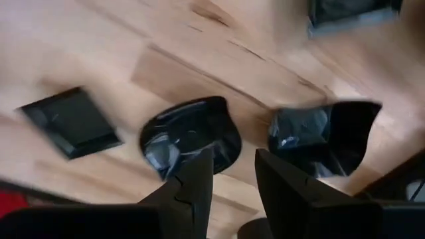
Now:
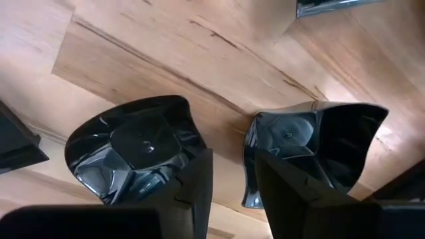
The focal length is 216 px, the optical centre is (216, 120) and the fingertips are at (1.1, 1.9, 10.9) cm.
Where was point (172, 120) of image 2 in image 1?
[214, 115]
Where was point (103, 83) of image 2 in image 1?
[164, 88]
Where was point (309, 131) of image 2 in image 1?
[320, 121]
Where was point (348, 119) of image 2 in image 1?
[351, 111]
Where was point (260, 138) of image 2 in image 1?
[280, 129]
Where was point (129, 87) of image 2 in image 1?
[183, 90]
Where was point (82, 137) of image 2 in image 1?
[148, 128]
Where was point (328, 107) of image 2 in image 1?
[335, 104]
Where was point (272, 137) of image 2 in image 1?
[291, 127]
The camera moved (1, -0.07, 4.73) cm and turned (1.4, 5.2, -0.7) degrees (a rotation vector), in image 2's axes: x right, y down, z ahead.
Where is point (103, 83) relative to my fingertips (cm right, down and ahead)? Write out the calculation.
In image 1: (164, 88)
Lens distortion: small
Corrected for the turn = (164, 88) rotated by (-1.4, -5.2, 0.7) degrees = (143, 92)
Shift in x = 143 − 103 = 40 px
Pixels from centre = 143 − 216 = -73 px
Depth = (focal length × move right − pixels from centre × move ahead) ÷ shift = (216 × 1 − (-73) × 4.73) ÷ 40 = (216 − (-345.29)) ÷ 40 = 561.29 ÷ 40 = 14.0 cm
Right of the camera = (x − centre x) × depth ÷ focal length = (103 − 216) × 14.0 ÷ 216 = -7.3 cm
Down from the camera = (y − centre y) × depth ÷ focal length = (83 − 120) × 14.0 ÷ 216 = -2.4 cm
Offset = (right, down, depth) − fingertips = (-7.3, -2.4, 14.0) − (1.1, 1.9, 10.9) = (-8.4, -4.3, 3.1) cm
Between the fingers? no
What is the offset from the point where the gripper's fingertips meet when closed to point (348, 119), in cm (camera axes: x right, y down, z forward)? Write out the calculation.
In image 1: (351, 111)
Lens distortion: small
Corrected for the turn = (351, 111) rotated by (-1.4, -5.2, 0.7) degrees = (325, 118)
Shift in x = 325 − 348 = -23 px
Pixels from centre = 325 − 216 = 109 px
Depth = (focal length × move right − pixels from centre × move ahead) ÷ shift = (216 × 1 − 109 × 4.73) ÷ (-23) = (216 − 515.57) ÷ (-23) = -299.57 ÷ (-23) = 13.0 cm
Right of the camera ≈ 8.1 cm
Down from the camera ≈ -0.1 cm
Offset = (right, down, depth) − fingertips = (8.1, -0.1, 13.0) − (1.1, 1.9, 10.9) = (7.0, -2.0, 2.1) cm
Between the fingers? no
